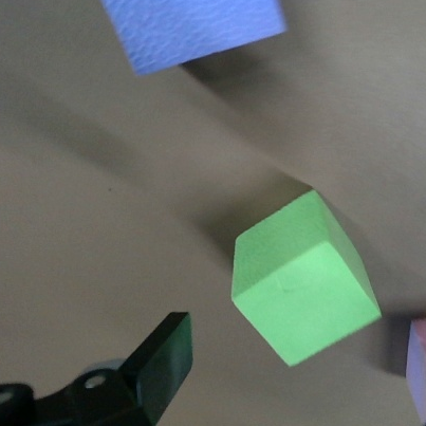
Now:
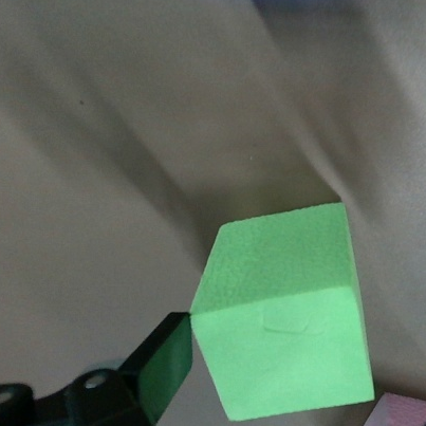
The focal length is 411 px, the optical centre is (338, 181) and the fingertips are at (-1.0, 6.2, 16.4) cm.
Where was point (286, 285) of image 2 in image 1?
[287, 257]
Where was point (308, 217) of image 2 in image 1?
[292, 208]
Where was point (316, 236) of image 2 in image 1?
[300, 218]
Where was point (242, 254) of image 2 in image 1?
[255, 249]
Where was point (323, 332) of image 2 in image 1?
[324, 279]
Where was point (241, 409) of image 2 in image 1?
[294, 354]
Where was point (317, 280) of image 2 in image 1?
[306, 246]
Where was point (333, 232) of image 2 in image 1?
[310, 211]
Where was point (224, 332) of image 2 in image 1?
[259, 302]
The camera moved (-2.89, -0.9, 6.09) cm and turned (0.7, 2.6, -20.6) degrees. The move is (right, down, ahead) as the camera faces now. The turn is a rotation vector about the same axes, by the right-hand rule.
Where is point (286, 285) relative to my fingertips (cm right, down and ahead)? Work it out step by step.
Same point in image 1: (287, 257)
Lens distortion: small
With the camera's turn undone = (287, 257) rotated by (-0.7, -2.6, 20.6) degrees = (244, 236)
Shift in y = 236 − 285 = -49 px
Pixels from centre = 236 − 181 = 55 px
Depth = (focal length × move down − pixels from centre × move ahead) / shift = (411 × (-0.9) − 55 × 6.09) / (-49) = (-369.9 − 334.95) / (-49) = -704.85 / (-49) = 14.4 cm
Right of the camera = (x − centre x) × depth / focal length = (286 − 338) × 14.4 / 411 = -1.8 cm
Down from the camera = (y − centre y) × depth / focal length = (285 − 181) × 14.4 / 411 = 3.6 cm
From the fingertips = (right, down, depth) − fingertips = (-1.8, 3.6, 14.4) − (-1.0, 6.2, 16.4) = (-0.8, -2.6, -2.0) cm
Is that point where the fingertips would close? no
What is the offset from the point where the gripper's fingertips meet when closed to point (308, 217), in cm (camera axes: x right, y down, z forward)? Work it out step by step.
Same point in image 1: (292, 208)
Lens distortion: small
With the camera's turn undone = (292, 208) rotated by (-0.7, -2.6, 20.6) degrees = (266, 192)
Shift in x = 266 − 308 = -42 px
Pixels from centre = 266 − 338 = -72 px
Depth = (focal length × move right − pixels from centre × move ahead) / shift = (411 × (-2.89) − (-72) × 6.09) / (-42) = (-1187.79 − (-438.48)) / (-42) = -749.31 / (-42) = 17.8 cm
Right of the camera = (x − centre x) × depth / focal length = (308 − 338) × 17.8 / 411 = -1.3 cm
Down from the camera = (y − centre y) × depth / focal length = (217 − 181) × 17.8 / 411 = 1.6 cm
From the fingertips = (right, down, depth) − fingertips = (-1.3, 1.6, 17.8) − (-1.0, 6.2, 16.4) = (-0.3, -4.6, 1.4) cm
Is that point where the fingertips would close? no
